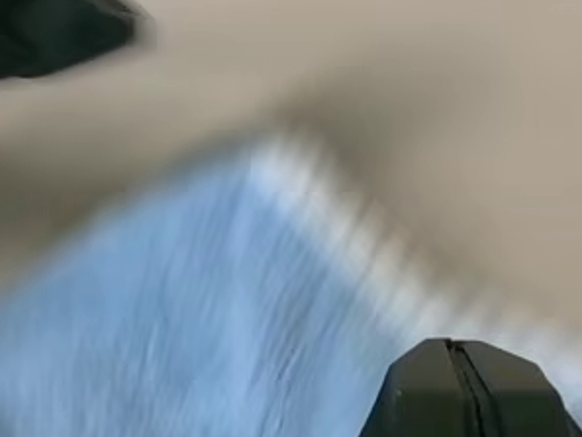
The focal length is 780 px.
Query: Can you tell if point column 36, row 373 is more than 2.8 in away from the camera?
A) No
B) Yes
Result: B)
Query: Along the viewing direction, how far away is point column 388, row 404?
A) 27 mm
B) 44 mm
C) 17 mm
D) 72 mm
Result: D)
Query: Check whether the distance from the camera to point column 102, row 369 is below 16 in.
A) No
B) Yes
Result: B)
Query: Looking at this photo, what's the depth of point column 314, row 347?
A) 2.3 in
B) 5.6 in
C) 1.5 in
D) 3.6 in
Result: B)
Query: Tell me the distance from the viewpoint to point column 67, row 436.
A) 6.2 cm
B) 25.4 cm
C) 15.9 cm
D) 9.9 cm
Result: C)
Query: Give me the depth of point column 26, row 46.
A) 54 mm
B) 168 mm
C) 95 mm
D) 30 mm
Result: B)
